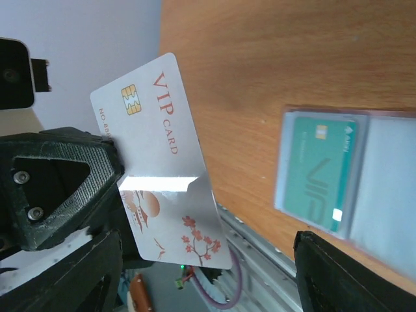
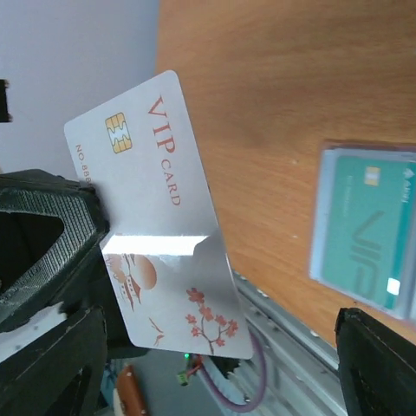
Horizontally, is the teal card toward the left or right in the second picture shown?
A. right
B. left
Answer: A
